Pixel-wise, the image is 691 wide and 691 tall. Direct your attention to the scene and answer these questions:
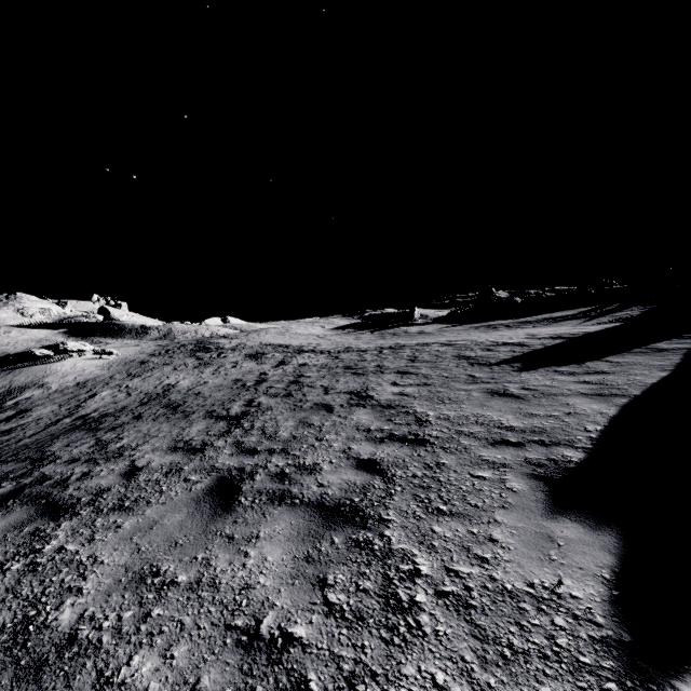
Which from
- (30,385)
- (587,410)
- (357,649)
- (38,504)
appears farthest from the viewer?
(30,385)

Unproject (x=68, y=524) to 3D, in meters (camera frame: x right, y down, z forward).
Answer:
(-3.48, 2.24, 4.34)

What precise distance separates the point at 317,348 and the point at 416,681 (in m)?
25.0

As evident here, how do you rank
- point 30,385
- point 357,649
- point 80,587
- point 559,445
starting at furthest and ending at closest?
point 30,385 → point 559,445 → point 80,587 → point 357,649

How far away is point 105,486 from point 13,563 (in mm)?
1791

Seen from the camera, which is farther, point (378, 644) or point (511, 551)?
point (511, 551)

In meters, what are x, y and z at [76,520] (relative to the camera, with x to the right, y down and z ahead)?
(-3.43, 2.23, 4.40)

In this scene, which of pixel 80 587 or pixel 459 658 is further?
pixel 80 587

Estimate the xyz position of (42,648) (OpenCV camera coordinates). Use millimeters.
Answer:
(-2179, 2179, 2486)

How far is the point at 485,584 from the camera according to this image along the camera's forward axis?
253 cm

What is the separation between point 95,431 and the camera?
9859 millimetres

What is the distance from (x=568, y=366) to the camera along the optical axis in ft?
31.0

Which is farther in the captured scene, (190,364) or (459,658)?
(190,364)

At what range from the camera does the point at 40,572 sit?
3.41m

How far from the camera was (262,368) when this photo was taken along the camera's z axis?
18391mm

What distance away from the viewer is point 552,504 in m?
3.38

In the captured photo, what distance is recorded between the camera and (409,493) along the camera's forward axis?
392cm

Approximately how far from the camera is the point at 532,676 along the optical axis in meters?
1.86

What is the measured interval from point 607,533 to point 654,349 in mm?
10244

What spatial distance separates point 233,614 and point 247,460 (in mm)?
3176

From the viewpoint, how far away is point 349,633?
7.43ft

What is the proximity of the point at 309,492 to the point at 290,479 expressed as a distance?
0.51 m

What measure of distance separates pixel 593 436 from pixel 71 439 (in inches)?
460
